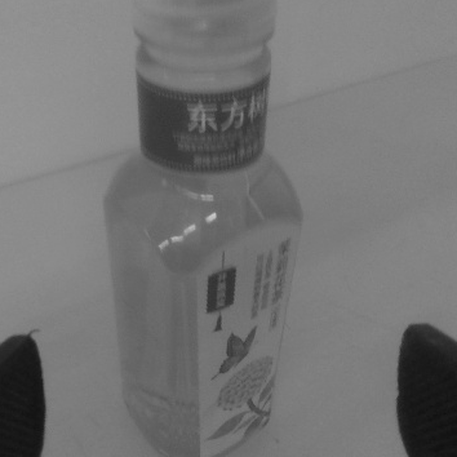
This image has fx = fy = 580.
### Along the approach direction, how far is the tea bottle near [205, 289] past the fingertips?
About 2.7 inches.

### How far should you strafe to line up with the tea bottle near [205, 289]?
0.1 inches to the left.

